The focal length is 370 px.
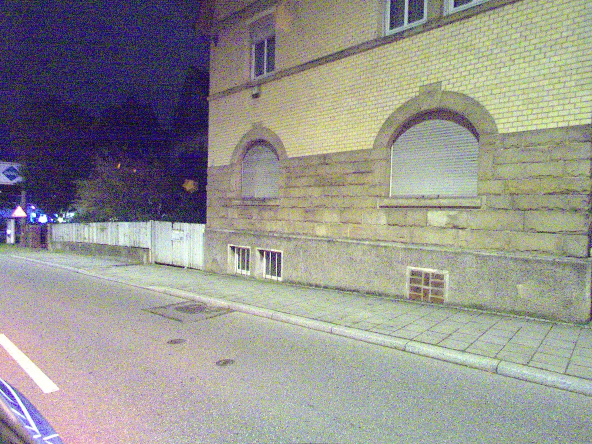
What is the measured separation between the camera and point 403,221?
664 cm

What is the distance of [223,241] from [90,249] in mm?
10347

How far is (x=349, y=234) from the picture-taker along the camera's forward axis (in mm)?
7492

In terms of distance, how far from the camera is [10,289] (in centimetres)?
924

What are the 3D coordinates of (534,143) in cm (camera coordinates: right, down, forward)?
(347, -111, 520)

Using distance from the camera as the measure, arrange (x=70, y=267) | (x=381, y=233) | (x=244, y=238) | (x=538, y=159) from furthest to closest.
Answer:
1. (x=70, y=267)
2. (x=244, y=238)
3. (x=381, y=233)
4. (x=538, y=159)

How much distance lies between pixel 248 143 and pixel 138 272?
17.7 feet

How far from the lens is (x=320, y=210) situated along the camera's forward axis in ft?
26.3

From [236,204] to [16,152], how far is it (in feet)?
84.6

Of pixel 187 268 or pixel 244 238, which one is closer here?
pixel 244 238

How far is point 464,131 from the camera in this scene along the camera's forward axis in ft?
20.2

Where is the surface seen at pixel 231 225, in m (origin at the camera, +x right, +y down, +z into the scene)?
(-1.75, 0.10, 10.21)

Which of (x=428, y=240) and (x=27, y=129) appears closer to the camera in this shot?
(x=428, y=240)

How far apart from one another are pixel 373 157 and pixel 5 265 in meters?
16.7

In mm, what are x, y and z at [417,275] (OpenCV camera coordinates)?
(2138, 921, 6419)

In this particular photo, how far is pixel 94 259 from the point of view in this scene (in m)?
16.2

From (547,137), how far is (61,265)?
15406mm

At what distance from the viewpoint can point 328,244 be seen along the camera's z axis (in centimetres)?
781

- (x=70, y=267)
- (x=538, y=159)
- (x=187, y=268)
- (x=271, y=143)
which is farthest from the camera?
(x=70, y=267)

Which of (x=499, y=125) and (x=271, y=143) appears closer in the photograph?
(x=499, y=125)

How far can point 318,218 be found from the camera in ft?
26.6

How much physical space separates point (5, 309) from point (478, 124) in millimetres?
8845

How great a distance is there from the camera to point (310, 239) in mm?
8154
